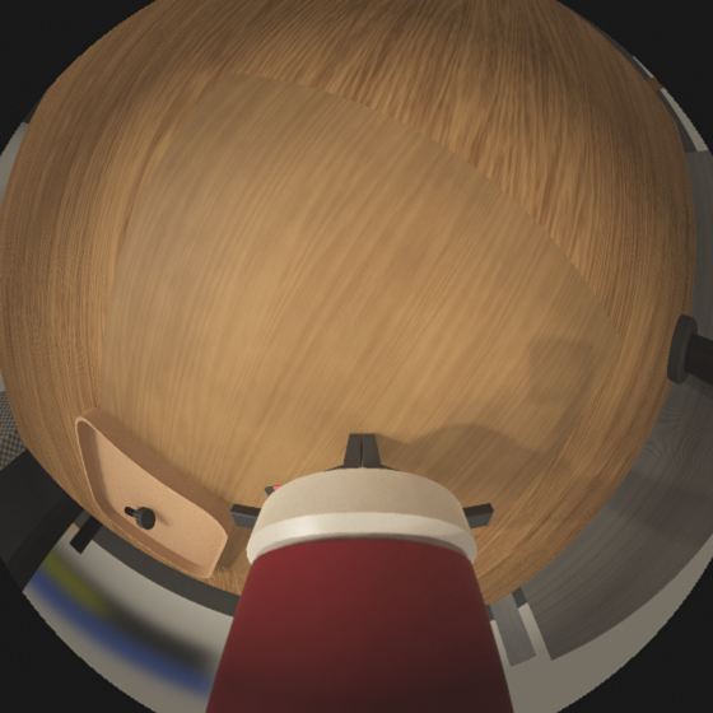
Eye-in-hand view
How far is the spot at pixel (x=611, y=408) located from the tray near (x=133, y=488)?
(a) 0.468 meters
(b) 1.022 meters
(a) 0.468 meters
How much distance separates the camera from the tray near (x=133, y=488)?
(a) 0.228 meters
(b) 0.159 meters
(b) 0.159 meters
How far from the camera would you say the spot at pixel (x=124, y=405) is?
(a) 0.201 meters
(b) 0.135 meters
(b) 0.135 meters
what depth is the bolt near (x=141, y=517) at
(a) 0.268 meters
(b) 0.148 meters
(b) 0.148 meters
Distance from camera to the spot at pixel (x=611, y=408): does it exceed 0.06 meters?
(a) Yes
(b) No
(a) Yes
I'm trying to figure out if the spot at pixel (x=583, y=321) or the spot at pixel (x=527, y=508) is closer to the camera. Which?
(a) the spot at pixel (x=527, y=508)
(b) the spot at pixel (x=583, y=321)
(b) the spot at pixel (x=583, y=321)
